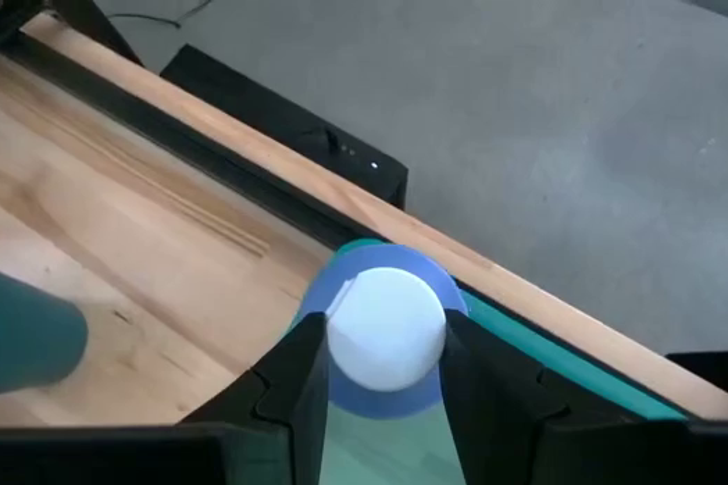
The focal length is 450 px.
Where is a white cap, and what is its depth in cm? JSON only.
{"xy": [386, 320], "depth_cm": 9.7}
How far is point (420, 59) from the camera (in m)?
1.291
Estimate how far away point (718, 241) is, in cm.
106.4
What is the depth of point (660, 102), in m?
1.178
